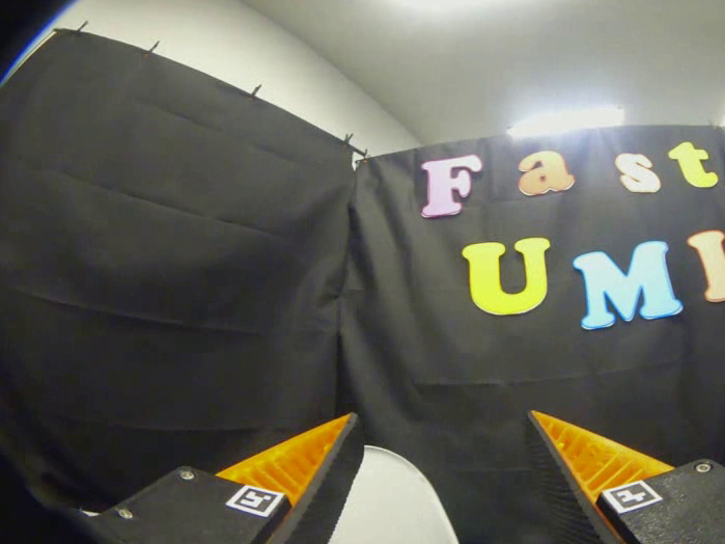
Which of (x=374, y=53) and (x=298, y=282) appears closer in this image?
(x=298, y=282)

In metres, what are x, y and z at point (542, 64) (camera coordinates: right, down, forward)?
(1.242, -1.871, 1.880)

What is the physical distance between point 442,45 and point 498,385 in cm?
255.4

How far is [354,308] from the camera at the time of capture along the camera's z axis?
1.362 m

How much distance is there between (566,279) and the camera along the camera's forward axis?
1.028m

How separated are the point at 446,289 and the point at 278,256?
0.637 meters

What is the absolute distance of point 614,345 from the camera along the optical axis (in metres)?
0.852

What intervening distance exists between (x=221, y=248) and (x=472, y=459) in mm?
1154

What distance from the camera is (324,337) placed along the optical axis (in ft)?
4.192

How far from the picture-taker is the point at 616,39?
4.377ft

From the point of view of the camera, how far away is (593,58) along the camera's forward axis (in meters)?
1.616

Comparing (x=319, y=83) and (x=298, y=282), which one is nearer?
(x=298, y=282)

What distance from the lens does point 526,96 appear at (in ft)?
7.476

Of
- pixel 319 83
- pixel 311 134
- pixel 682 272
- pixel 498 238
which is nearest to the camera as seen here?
pixel 682 272

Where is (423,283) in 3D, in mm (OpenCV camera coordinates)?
(232, 52, 1281)

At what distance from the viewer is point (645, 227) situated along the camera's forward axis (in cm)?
91.9

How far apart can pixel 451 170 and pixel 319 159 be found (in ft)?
2.060
